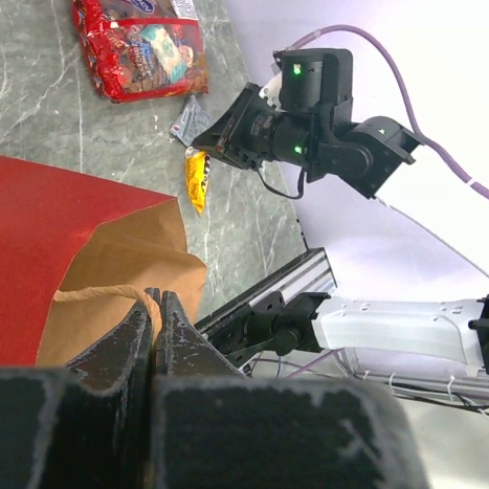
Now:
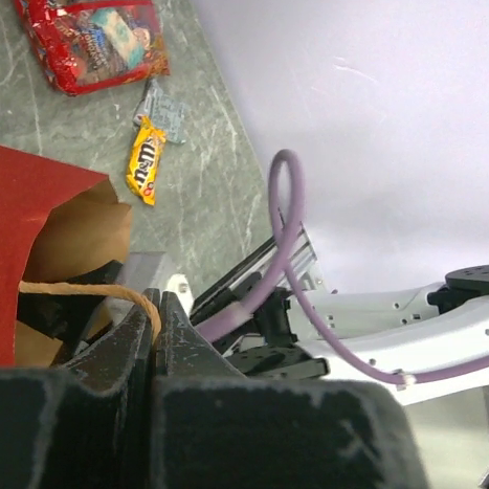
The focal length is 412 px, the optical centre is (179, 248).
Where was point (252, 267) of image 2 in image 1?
[273, 286]
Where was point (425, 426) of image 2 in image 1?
[441, 474]
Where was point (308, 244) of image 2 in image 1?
[329, 270]
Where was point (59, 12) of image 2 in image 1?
[112, 24]
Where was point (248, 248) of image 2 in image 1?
[270, 267]
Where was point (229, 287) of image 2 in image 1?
[249, 303]
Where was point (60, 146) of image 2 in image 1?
[99, 148]
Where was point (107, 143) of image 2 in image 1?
[143, 151]
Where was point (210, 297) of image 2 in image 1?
[229, 311]
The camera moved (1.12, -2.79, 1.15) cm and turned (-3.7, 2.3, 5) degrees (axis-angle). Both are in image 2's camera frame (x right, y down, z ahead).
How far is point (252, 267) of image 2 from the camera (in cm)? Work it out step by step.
In image 1: (273, 286)
Lens distortion: small
Corrected for the turn = (273, 286) rotated by (3.7, -2.3, -5) degrees = (257, 252)
Disparity in y = 252 - 267 = -15 px
Pixels from centre = 252 - 248 = 4 px
Depth = (focal length * move down - pixels from centre * move ahead) / disparity = (412 * (-2.79) - 4 * 1.15) / (-15) = (-1149.48 - 4.6) / (-15) = -1154.08 / (-15) = 76.9 cm
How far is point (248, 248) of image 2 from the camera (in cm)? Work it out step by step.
In image 1: (270, 267)
Lens distortion: small
Corrected for the turn = (270, 267) rotated by (3.7, -2.3, -5) degrees = (253, 233)
Disparity in y = 233 - 248 = -15 px
Pixels from centre = 233 - 248 = -15 px
Depth = (focal length * move down - pixels from centre * move ahead) / disparity = (412 * (-2.79) - (-15) * 1.15) / (-15) = (-1149.48 - (-17.25)) / (-15) = -1132.23 / (-15) = 75.5 cm
